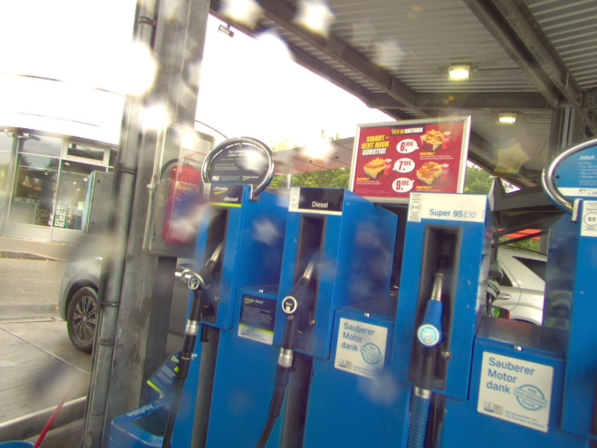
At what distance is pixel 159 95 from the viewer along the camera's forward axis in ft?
6.58

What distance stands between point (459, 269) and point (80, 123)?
14.1m

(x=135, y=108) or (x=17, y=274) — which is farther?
(x=17, y=274)

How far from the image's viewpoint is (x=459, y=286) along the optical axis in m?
2.19

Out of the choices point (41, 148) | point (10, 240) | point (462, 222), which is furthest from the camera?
point (41, 148)

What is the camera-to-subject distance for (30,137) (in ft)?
41.6

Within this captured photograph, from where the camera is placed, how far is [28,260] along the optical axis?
30.6ft

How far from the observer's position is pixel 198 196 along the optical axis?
5.17 feet

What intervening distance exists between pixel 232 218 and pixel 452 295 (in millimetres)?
1501

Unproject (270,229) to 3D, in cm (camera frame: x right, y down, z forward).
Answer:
(-12, 2, 152)

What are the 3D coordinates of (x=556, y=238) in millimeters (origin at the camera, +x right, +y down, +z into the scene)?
(826, 44, 1195)

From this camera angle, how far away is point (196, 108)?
1994mm

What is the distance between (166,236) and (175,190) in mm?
248

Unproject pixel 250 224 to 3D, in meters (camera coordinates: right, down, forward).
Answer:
(-0.18, 0.00, 1.38)

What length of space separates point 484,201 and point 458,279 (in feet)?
4.04

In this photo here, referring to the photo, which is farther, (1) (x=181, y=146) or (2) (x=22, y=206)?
(2) (x=22, y=206)

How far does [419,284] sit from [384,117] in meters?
1.21

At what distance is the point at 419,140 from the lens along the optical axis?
140cm

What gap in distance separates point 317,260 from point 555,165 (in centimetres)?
772

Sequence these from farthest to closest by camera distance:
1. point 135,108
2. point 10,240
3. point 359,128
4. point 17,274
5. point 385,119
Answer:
point 10,240, point 17,274, point 135,108, point 385,119, point 359,128

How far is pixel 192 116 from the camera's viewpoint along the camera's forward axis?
78.1 inches

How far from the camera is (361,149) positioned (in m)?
1.34

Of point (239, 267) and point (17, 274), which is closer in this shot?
point (239, 267)
